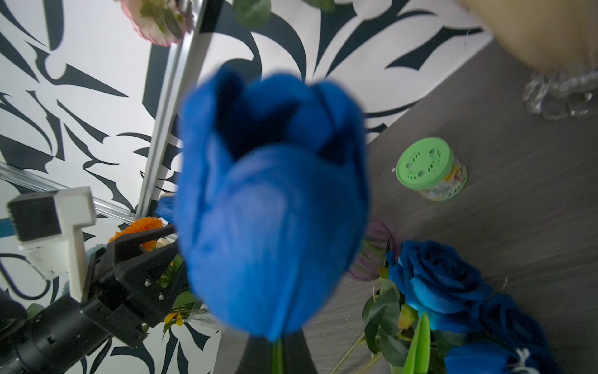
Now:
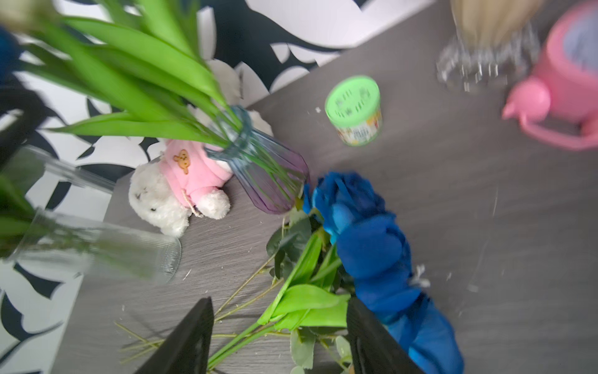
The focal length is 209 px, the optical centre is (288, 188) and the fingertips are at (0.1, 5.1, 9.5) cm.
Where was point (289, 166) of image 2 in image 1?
[370, 236]
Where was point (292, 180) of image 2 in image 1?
[376, 246]
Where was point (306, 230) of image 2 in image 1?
[393, 302]
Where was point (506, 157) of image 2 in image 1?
out of view
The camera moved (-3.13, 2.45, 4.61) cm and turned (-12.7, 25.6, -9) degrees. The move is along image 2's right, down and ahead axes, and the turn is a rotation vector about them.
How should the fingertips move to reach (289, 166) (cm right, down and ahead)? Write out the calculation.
Match in image 1: (370, 236)
Lens distortion: small, but non-square pixels can throw off triangulation
Depth ≈ 25.2 cm
Right of the camera ≈ 0.2 cm
Down from the camera ≈ -2.5 cm
Offset = (right, down, depth) − fingertips = (0.2, -2.5, 25.2) − (0.1, 5.1, 9.5) = (0.1, -7.6, 15.7) cm
Between the fingers? no
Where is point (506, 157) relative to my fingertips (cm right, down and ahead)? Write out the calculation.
Match in image 1: out of view, so can't triangulate
Depth ≈ 20.9 cm
Right of the camera ≈ 21.9 cm
Down from the camera ≈ -2.9 cm
Offset = (right, down, depth) − fingertips = (21.9, -2.9, 20.9) − (0.1, 5.1, 9.5) = (21.8, -8.0, 11.4) cm
Between the fingers? no
